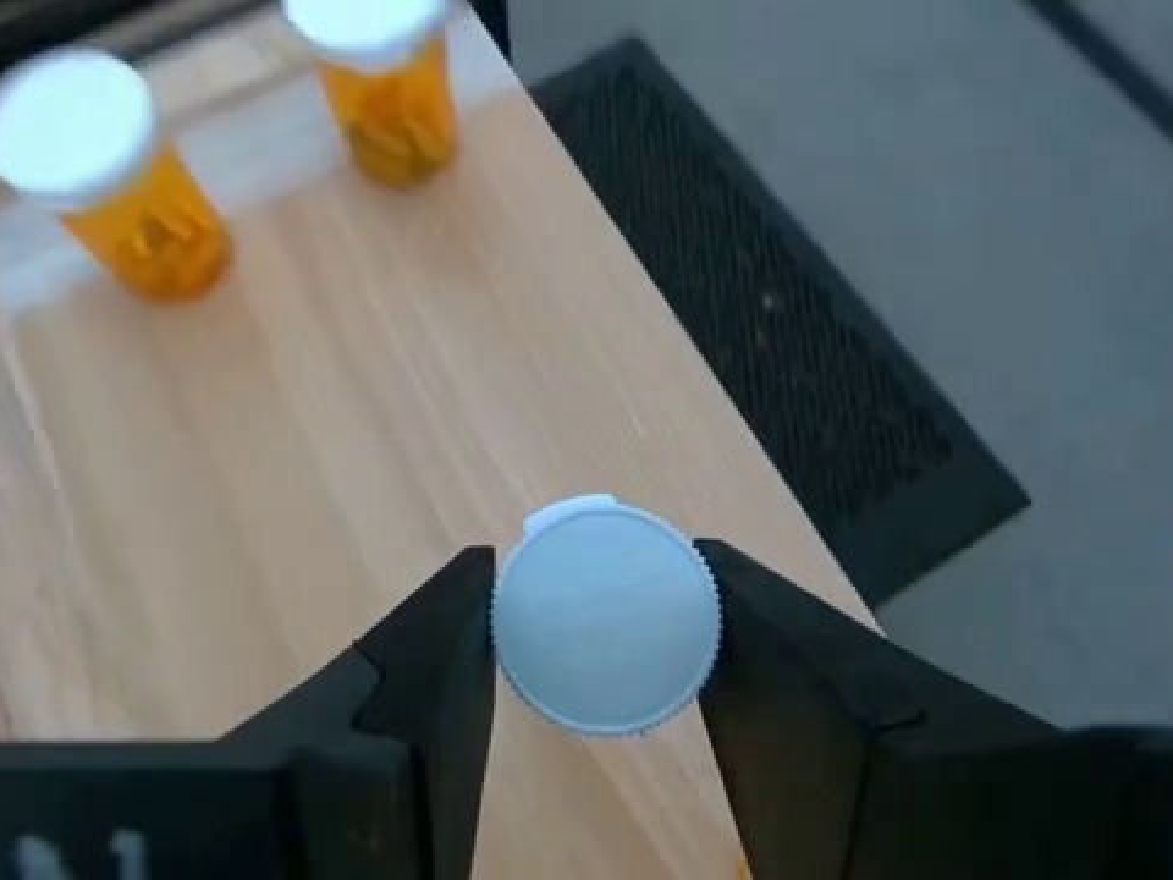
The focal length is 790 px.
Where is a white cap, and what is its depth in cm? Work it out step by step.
Position in the image: (604, 597)
Opposite edges: (503, 568), (711, 672)
Apparent size = √((711 − 503)² + (672 − 568)²) = 233 px
Physical size ≈ 2.6 cm
Distance = focal length × physical size / apparent size = 790 × 2.6 / 233 = 8.8 cm
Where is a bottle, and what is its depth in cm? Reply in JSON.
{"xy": [72, 145], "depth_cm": 20.3}
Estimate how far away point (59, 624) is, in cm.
37.7
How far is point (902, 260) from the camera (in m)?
1.33
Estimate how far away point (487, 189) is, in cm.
27.1
